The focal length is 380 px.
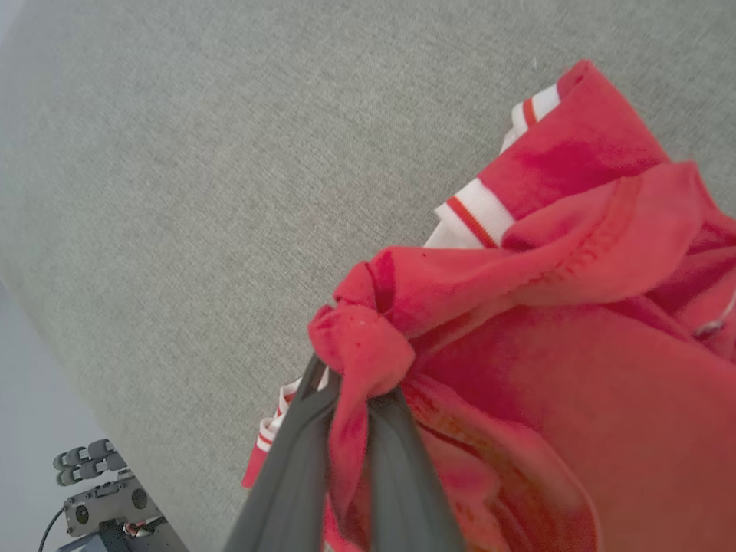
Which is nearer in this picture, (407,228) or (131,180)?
(407,228)

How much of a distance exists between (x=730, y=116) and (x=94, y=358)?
1.105ft

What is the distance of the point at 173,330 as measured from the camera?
207 mm

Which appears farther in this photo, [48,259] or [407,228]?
[48,259]

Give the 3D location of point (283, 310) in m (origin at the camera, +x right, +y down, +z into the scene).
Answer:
(-0.040, 0.016, 0.177)

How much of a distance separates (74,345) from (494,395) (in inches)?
10.86

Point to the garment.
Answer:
[622, 399]

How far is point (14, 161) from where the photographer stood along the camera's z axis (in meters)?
0.305

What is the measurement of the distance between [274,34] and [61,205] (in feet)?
0.657

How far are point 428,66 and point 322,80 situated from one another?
51mm

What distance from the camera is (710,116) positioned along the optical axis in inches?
5.17

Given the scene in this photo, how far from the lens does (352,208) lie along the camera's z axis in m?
0.171

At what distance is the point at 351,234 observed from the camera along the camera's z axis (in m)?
0.169

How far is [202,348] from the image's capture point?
19.6cm

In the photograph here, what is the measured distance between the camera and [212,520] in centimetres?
18.6

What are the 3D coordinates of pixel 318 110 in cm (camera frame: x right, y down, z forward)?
(-2.4, -7.9, 18.7)

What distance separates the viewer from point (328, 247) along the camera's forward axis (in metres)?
0.173

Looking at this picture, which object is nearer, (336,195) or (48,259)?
(336,195)
